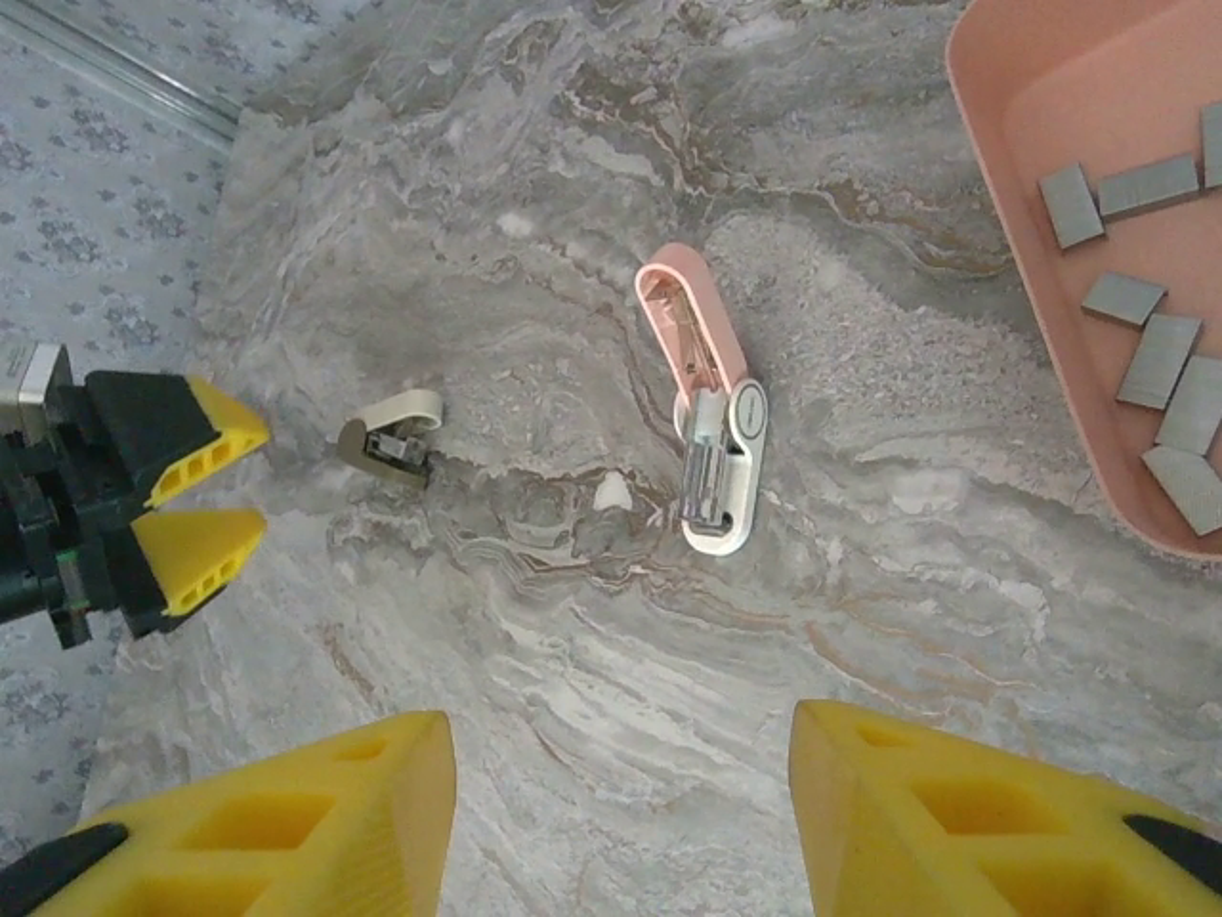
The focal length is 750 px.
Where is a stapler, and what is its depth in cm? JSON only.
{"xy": [718, 400], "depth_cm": 27.8}
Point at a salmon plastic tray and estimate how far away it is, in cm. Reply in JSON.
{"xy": [1100, 85], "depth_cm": 23.8}
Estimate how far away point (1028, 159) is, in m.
0.247
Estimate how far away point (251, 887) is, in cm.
5.8
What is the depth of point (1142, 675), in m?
0.199
